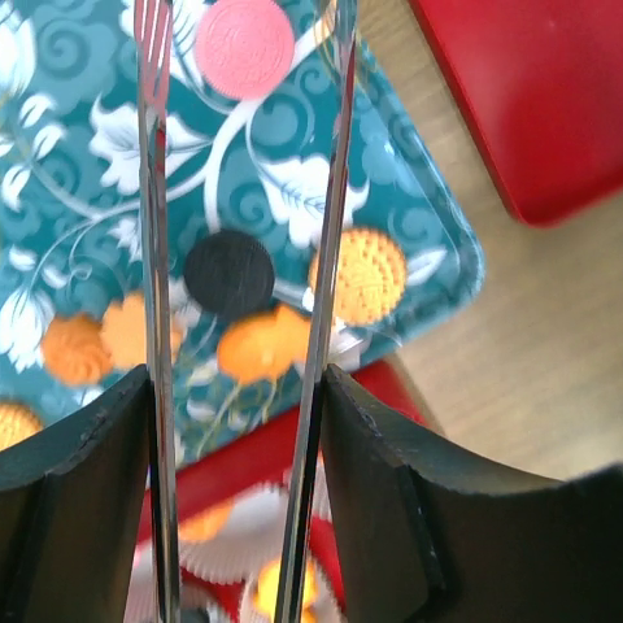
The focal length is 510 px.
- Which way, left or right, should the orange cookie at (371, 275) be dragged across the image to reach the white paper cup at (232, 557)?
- left
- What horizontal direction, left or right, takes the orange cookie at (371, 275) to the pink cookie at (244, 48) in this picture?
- left
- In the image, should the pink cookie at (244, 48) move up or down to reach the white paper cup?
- down
